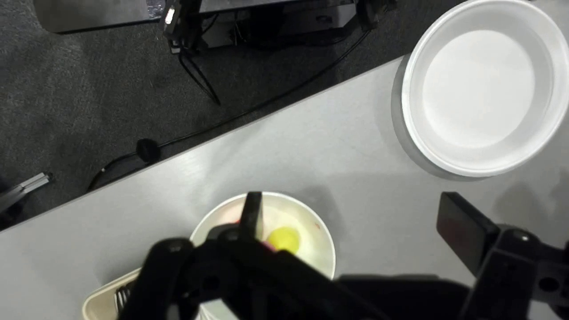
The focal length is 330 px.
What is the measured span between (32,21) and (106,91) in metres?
0.317

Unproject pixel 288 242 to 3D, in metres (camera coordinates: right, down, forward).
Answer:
(0.004, 0.109, 0.431)

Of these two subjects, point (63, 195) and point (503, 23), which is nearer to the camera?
point (503, 23)

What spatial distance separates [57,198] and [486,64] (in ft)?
4.577

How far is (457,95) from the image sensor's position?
437 mm

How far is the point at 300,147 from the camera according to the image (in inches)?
17.39

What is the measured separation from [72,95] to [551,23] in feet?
4.382

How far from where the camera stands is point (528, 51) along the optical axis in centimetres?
42.6

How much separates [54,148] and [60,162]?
54 mm

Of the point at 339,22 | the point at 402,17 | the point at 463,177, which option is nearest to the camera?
the point at 463,177

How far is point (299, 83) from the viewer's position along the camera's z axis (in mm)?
1203

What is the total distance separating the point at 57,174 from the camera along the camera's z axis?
1.209 m

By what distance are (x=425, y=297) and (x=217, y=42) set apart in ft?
3.691

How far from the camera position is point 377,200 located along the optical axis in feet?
1.518

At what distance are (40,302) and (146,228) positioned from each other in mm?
190

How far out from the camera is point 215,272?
0.372 ft

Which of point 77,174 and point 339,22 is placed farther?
point 77,174

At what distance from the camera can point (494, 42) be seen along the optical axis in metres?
0.425

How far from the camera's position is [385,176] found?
45.7 cm

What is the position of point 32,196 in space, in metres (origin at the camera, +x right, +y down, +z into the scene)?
(-0.941, 0.135, 1.212)

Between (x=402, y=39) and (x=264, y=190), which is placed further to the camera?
(x=402, y=39)

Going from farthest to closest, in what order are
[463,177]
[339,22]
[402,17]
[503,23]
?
[402,17] > [339,22] > [463,177] > [503,23]

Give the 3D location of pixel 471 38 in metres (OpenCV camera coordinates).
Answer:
(0.241, -0.159, 0.422)
